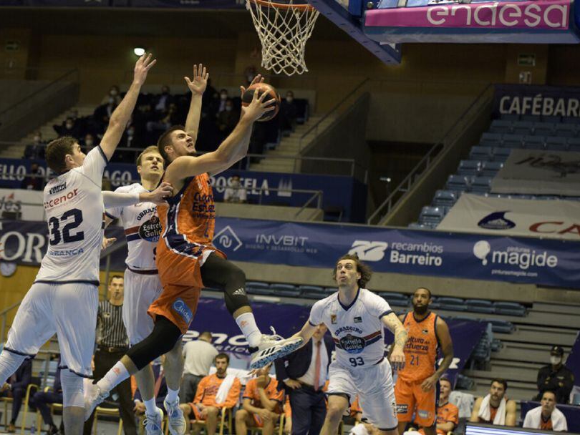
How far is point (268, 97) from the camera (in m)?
7.309
